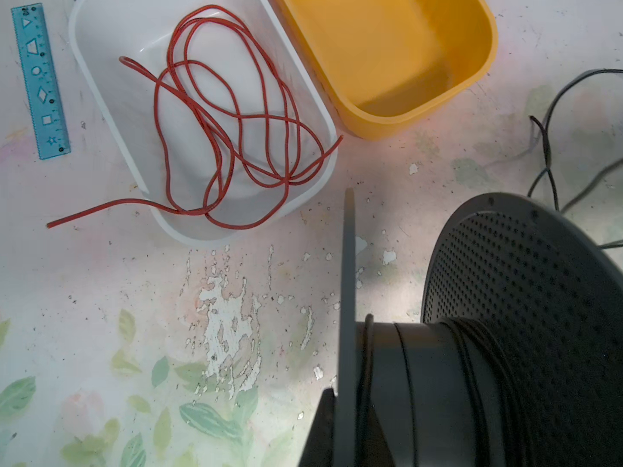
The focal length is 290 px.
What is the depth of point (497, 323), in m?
0.116
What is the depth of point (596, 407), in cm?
7.4
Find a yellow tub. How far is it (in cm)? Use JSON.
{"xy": [389, 13], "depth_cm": 33.1}
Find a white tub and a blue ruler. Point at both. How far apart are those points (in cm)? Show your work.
White tub: pixel (128, 12), depth: about 27.6 cm
Blue ruler: pixel (27, 16), depth: about 31.0 cm
Offset in the image plane: about 13.3 cm
Depth offset = 31.0 - 27.6 = 3.4 cm
Straight-line distance = sqrt(offset in the image plane^2 + depth offset^2) = sqrt(13.3^2 + 3.4^2) = 13.7 cm
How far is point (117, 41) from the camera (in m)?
0.283
